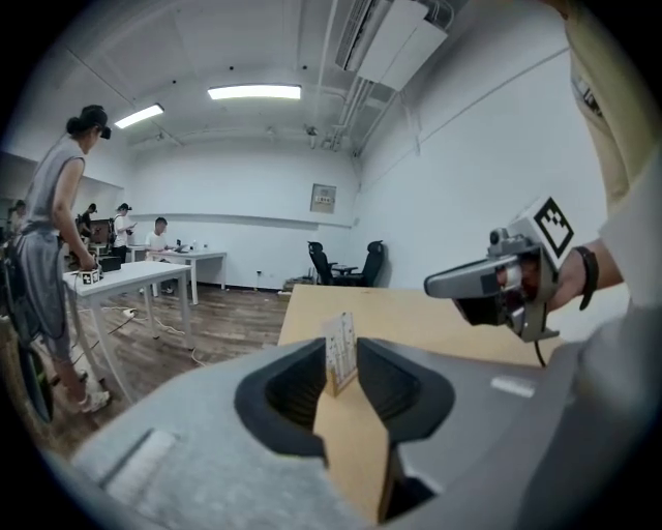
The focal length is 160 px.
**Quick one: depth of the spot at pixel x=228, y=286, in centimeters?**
268.8 cm

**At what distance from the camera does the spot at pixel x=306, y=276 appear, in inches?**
112.5 in

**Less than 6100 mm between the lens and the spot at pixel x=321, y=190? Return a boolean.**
true

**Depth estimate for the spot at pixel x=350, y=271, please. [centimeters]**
234.5 cm

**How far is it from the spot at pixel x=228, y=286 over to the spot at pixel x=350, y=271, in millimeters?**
2376 mm

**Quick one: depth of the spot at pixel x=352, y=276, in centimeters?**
158.2 cm

